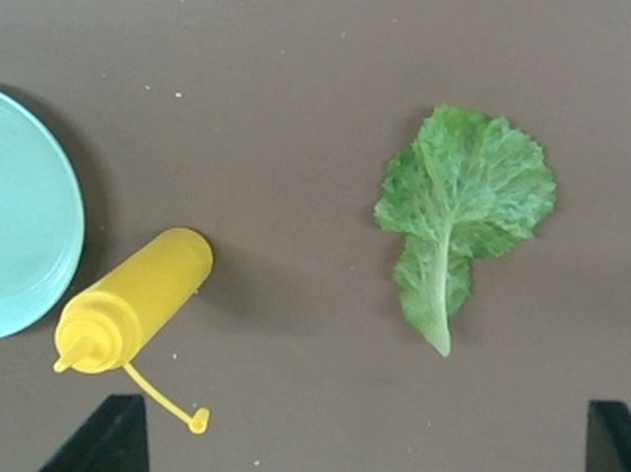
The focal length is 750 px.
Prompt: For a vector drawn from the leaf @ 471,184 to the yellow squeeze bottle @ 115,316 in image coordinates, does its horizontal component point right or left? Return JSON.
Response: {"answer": "left"}

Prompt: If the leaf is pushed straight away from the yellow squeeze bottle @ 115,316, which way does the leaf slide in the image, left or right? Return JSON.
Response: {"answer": "right"}

